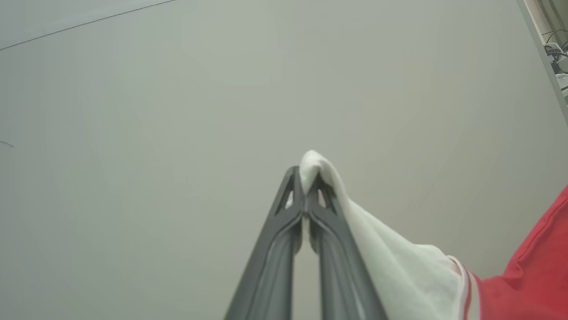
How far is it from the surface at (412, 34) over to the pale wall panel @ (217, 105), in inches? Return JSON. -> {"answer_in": 14.7}
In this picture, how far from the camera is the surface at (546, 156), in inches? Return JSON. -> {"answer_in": 19.4}
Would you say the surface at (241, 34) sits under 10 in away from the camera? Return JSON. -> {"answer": false}
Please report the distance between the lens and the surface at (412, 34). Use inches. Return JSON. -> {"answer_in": 18.4}
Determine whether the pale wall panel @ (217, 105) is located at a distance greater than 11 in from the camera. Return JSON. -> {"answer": true}
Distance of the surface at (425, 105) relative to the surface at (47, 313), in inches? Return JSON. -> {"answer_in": 30.0}
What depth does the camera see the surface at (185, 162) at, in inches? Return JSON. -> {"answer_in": 18.3}
